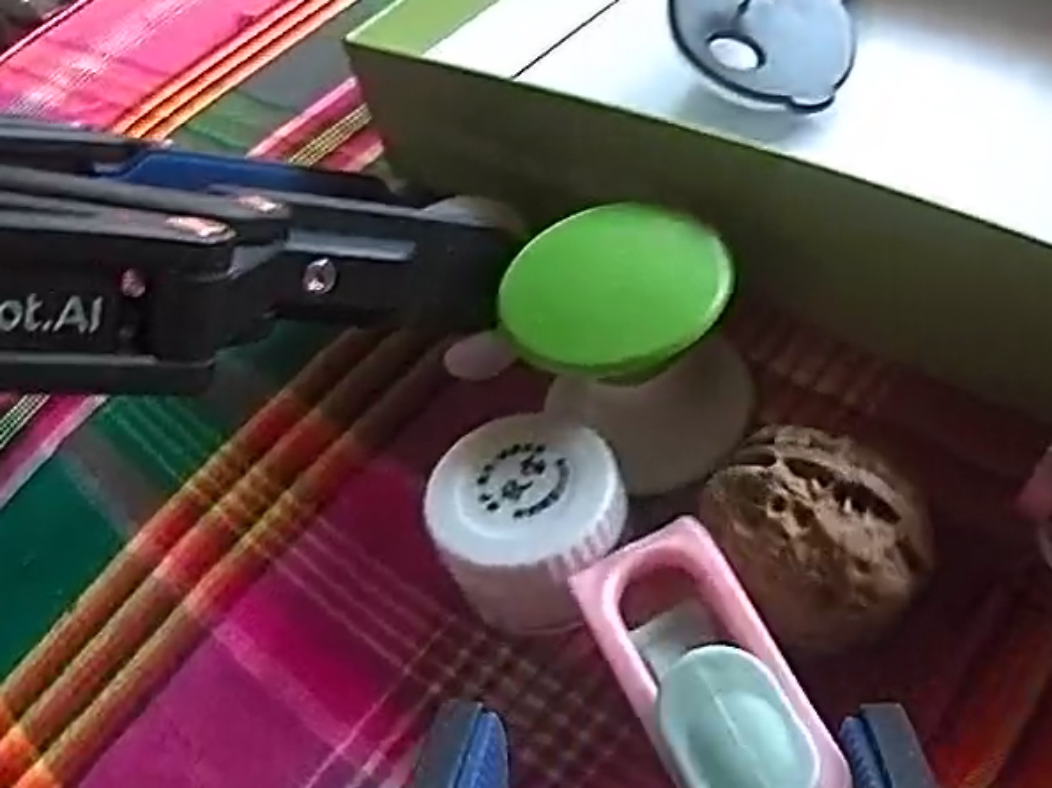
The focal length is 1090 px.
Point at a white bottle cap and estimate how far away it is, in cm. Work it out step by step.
Position in the image: (526, 499)
Endpoints: (472, 608), (569, 422)
Size in pixels = sqrt((569 - 472)^2 + (608 - 422)^2) = 210 px
Actual size ≈ 2.9 cm
Depth = focal length * actual size / size in pixels = 1090 * 2.9 / 210 = 15.1 cm
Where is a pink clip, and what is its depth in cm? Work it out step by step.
Position in the image: (761, 730)
Endpoints: (656, 749), (791, 672)
Size in pixels = sqrt((791 - 656)^2 + (749 - 672)^2) = 155 px
Actual size ≈ 1.7 cm
Depth = focal length * actual size / size in pixels = 1090 * 1.7 / 155 = 12.0 cm
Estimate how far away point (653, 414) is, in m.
0.162
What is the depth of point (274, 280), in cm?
13.7
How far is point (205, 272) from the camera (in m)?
0.111
